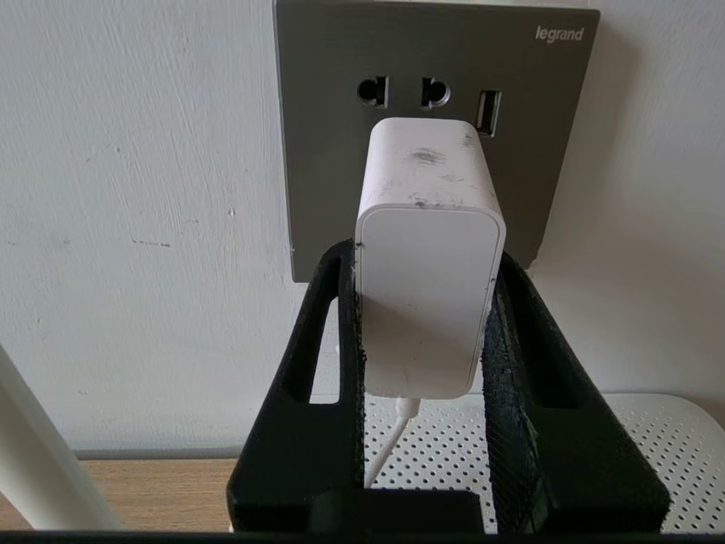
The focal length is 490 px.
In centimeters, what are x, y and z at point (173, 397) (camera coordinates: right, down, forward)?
(-8.8, 5.9, 22.8)

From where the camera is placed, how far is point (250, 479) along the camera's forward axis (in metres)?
0.067

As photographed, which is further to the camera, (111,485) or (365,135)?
(111,485)

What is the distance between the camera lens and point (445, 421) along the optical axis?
8.14 inches

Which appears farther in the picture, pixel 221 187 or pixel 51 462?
pixel 221 187

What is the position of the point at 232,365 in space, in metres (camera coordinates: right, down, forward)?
(-0.057, 0.041, 0.216)

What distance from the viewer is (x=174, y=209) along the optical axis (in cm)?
17.4

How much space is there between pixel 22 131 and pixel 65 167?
15 mm

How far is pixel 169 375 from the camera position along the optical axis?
220 millimetres

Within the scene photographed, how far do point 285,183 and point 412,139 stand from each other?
0.165 feet

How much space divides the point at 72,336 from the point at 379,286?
0.162 metres

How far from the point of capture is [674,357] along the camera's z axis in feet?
0.707

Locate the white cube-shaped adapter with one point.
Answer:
(429,258)

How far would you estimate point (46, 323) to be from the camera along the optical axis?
203mm

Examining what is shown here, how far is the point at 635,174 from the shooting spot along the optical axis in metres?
0.165

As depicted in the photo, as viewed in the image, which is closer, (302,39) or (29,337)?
(302,39)

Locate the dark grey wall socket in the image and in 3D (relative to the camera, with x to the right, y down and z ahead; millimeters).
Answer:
(336, 152), at (-8, -37, 154)

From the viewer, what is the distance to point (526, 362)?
0.298 feet

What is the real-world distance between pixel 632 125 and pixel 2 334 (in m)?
0.254
